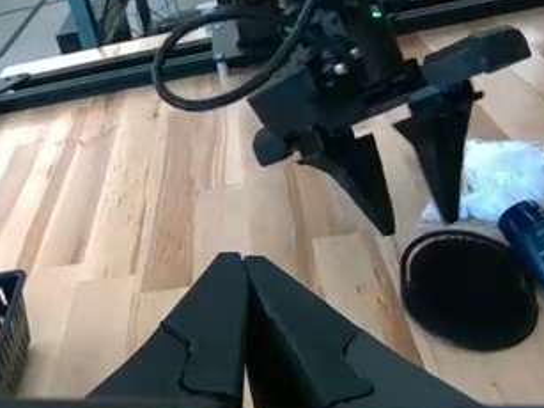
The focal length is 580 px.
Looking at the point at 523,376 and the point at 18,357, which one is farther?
the point at 18,357

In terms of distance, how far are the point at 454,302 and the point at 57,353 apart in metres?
0.254

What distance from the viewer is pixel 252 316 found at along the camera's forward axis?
8.8 centimetres

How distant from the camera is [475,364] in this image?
33.1 centimetres

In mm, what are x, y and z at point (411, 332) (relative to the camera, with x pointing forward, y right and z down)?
(353, 80, 75)

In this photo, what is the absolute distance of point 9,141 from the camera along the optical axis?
64.3cm

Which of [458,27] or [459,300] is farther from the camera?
[458,27]

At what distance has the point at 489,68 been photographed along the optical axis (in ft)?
0.997

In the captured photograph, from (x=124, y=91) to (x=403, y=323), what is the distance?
0.485m

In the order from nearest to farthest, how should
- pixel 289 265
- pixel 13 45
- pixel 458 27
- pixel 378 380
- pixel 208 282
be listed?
pixel 378 380, pixel 208 282, pixel 289 265, pixel 458 27, pixel 13 45

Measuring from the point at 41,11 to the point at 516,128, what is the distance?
4.267 m

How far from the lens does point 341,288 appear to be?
389mm

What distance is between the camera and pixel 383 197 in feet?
1.349

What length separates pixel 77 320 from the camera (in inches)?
15.44

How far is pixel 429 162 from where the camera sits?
36.1 centimetres

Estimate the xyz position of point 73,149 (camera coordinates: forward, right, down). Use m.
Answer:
(0.602, -0.217, -0.059)

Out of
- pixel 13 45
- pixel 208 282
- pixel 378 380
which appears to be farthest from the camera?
pixel 13 45

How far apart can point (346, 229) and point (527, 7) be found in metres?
0.441

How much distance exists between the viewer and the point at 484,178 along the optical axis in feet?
1.414

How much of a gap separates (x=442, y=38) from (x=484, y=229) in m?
0.344

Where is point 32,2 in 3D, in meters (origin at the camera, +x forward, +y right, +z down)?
(4.234, -1.870, -1.577)

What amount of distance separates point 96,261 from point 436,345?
10.01 inches

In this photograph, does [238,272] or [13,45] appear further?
[13,45]
